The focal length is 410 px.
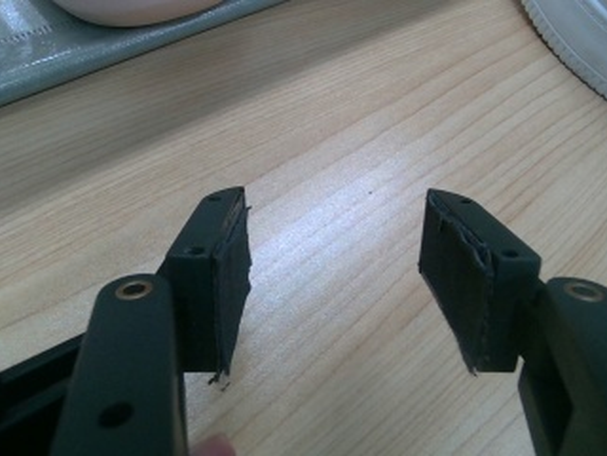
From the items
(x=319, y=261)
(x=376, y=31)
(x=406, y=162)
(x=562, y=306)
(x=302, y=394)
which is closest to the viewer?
(x=562, y=306)

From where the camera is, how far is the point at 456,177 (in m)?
0.17

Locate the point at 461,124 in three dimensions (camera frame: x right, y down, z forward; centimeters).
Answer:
(7.4, -4.8, 19.0)

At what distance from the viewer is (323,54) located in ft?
0.65

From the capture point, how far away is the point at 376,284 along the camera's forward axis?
14.7cm

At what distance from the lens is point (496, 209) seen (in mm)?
170

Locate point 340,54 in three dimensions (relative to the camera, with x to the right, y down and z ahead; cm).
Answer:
(1.8, -8.4, 19.9)

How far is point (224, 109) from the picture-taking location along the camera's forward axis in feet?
0.57

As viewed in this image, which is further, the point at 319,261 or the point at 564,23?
the point at 564,23

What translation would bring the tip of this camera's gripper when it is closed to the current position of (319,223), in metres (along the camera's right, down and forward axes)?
(0.000, 0.003, 0.047)

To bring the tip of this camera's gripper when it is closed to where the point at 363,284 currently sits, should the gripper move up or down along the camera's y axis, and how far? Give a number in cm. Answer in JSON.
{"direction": "down", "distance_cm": 2.5}

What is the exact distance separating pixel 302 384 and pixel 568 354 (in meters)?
0.08

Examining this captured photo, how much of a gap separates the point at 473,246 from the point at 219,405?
0.282 ft

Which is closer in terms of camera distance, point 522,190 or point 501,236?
point 501,236

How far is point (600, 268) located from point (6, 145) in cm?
23.4

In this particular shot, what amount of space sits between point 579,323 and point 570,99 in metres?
0.19

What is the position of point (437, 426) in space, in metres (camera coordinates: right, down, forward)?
(0.042, 0.062, 0.128)

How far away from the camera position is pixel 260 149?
0.545ft

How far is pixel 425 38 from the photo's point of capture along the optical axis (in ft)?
0.70

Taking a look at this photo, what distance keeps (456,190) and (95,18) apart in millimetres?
160

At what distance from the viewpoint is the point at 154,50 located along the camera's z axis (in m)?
0.18

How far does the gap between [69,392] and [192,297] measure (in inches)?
1.06

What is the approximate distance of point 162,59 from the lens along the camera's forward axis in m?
0.18

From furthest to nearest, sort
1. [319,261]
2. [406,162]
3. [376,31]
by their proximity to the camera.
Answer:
[376,31]
[406,162]
[319,261]

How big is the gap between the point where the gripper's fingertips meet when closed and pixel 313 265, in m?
0.04

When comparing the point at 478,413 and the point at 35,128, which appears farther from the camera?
the point at 35,128

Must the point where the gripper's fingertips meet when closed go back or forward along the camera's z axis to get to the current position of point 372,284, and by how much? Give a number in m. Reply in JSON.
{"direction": "forward", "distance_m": 0.039}
